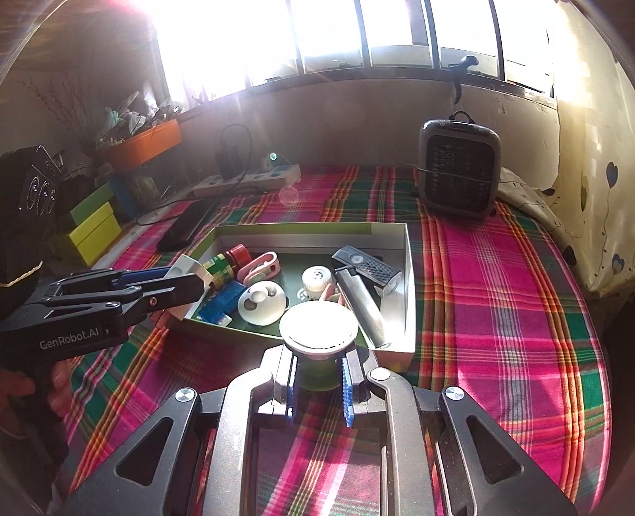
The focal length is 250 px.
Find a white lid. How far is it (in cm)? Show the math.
Position in the image: (316, 330)
Opposite edges: (286, 345), (351, 311)
Span in the image = sqrt((351 - 286)^2 + (345 - 311)^2) = 73 px
True span: about 3.2 cm
Distance = focal length * true span / span in the image = 250 * 3.2 / 73 = 11.0 cm
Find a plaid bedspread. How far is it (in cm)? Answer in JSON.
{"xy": [503, 323], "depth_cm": 16.9}
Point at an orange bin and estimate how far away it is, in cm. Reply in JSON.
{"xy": [146, 145], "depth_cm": 43.7}
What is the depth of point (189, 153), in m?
0.579
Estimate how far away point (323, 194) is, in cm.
40.3
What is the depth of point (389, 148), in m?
0.442
